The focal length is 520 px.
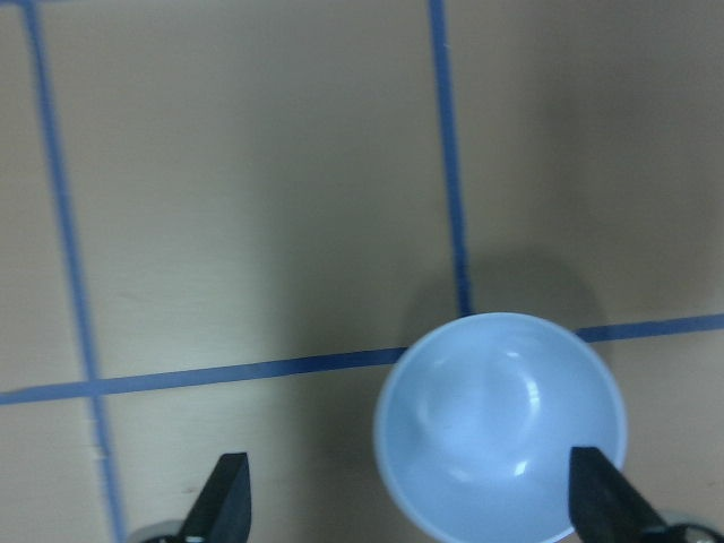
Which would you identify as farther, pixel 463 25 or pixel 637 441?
pixel 637 441

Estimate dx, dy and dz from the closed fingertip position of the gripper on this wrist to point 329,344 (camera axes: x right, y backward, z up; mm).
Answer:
(-35, -175, 12)

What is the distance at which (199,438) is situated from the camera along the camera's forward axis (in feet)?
1.10

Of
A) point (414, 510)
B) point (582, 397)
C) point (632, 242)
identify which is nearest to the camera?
point (414, 510)

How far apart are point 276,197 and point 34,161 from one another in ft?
0.49

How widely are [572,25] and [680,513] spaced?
32.7 centimetres

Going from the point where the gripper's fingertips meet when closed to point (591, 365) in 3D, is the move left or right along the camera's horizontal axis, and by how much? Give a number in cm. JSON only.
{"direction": "right", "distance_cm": 11.7}

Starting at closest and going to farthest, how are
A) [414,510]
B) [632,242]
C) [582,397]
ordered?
[414,510] < [582,397] < [632,242]

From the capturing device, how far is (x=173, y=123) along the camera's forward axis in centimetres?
32.1

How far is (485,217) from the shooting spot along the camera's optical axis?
33.2 cm

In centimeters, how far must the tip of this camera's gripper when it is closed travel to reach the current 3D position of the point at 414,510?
14.9

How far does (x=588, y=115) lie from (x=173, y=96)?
257 mm

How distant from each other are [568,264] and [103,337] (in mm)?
298

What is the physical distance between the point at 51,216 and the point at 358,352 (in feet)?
0.68

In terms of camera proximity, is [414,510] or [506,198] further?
[506,198]

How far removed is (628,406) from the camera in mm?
345

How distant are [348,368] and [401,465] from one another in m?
0.07

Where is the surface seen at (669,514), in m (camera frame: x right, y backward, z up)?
(0.204, -0.350, -0.161)

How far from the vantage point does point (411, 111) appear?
0.33m

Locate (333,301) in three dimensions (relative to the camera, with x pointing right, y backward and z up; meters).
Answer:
(-0.020, -0.333, -0.018)

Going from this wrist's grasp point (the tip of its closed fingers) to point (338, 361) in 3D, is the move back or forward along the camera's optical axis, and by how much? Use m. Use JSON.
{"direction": "forward", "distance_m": 0.175}

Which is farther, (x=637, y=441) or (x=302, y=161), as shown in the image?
(x=637, y=441)

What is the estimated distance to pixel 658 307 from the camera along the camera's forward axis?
0.34 metres

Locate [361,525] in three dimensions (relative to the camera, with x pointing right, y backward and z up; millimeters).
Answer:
(-2, -344, -165)

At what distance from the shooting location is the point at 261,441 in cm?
33.8

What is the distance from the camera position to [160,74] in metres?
0.32

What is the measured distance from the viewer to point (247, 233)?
0.33m
